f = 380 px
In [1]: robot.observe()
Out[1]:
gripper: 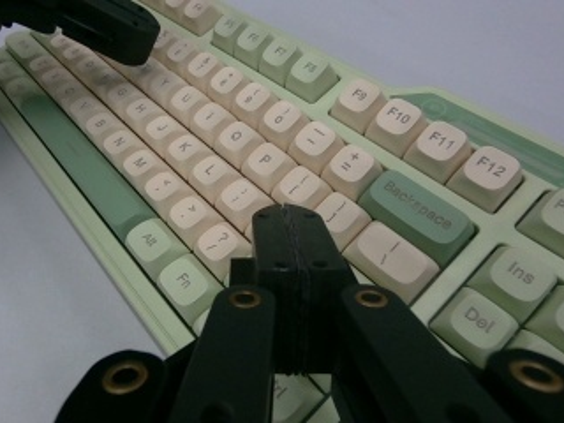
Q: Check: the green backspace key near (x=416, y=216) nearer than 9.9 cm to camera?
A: Nope
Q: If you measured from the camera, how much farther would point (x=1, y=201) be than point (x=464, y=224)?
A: 7.0 cm
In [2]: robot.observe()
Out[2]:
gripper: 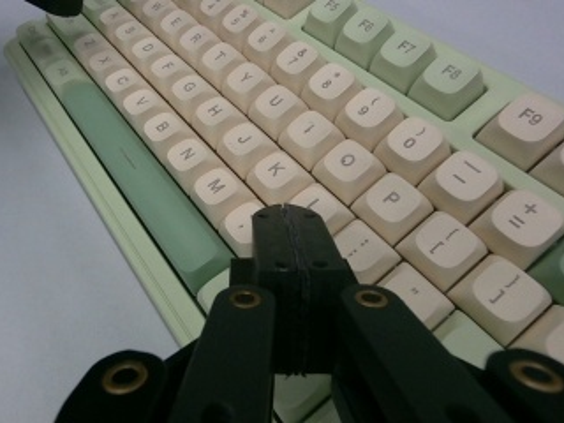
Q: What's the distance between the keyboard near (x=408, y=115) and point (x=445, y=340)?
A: 7.5 cm
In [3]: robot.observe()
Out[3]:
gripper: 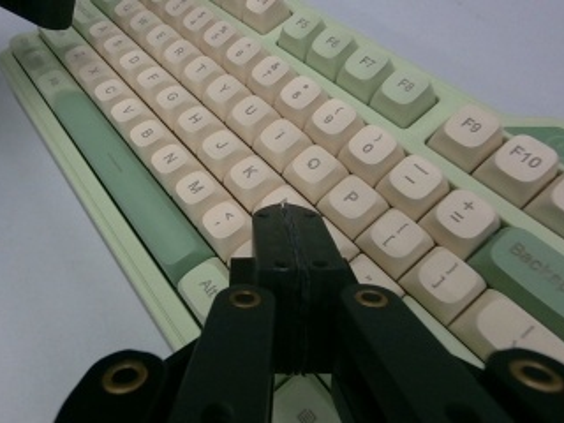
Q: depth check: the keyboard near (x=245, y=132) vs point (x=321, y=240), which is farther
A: The keyboard near (x=245, y=132)
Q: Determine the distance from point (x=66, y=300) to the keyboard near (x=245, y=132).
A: 10.3 cm
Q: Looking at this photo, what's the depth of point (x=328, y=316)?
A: 7.4 cm
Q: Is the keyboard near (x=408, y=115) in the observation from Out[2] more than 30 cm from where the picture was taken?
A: Nope
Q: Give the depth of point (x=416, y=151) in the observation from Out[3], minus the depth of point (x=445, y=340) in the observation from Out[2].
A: 4.3 cm
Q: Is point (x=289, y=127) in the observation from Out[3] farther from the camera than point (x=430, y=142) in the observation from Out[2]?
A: Yep
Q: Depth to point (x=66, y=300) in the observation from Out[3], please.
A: 15.4 cm
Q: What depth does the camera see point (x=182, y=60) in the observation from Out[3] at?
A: 17.8 cm
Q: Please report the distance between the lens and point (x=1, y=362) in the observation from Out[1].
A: 15.3 cm
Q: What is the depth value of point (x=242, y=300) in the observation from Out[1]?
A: 7.1 cm
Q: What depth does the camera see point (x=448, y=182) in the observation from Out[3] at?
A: 13.5 cm
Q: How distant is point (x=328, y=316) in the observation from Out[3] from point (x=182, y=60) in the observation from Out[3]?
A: 14.9 cm
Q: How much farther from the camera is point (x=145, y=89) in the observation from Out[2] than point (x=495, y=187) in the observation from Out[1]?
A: 2.8 cm
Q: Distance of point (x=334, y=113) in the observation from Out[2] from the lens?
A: 13.9 cm
